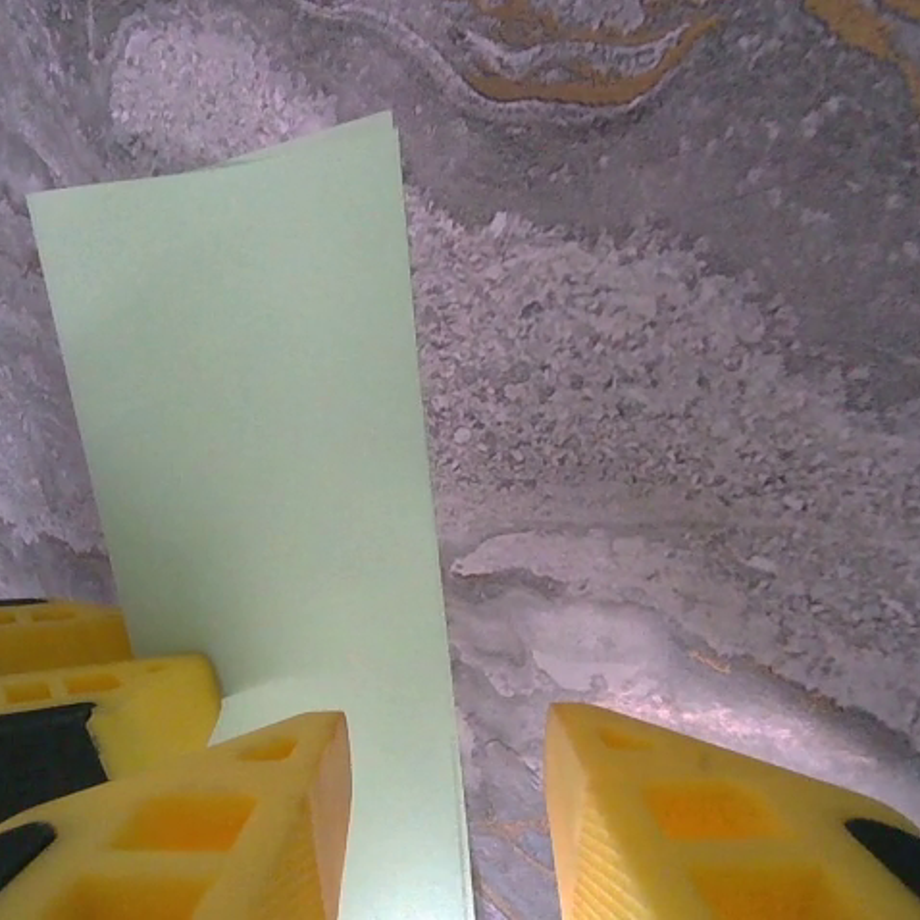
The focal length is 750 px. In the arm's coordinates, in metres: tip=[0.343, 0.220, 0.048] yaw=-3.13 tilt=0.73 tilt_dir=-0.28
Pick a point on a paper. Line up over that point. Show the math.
Paper: at (231, 299)
Spot straight below the gripper: (580, 647)
Gap right in the image ≈ -0.077 m
Gap up in the image ≈ 0.053 m
Image right, in the arm's axes = (cos(yaw), sin(yaw)) = (cos(-3.13), sin(-3.13)) = (-1.000, -0.012)
Image up, in the arm's axes = (-sin(yaw), cos(yaw)) = (0.012, -1.000)
Move = gap right · image right + gap up · image up = -0.077 · (-1.000, -0.012) + 0.053 · (0.012, -1.000) = (0.078, -0.052) m
Goal = tip + move = (0.343, 0.220) + (0.078, -0.052) = (0.421, 0.168) m
Distance to move = √(0.078² + (-0.052)²) = 0.094 m
Lined up already (within 0.02 m)? 0.094 ≥ 0.02, so no
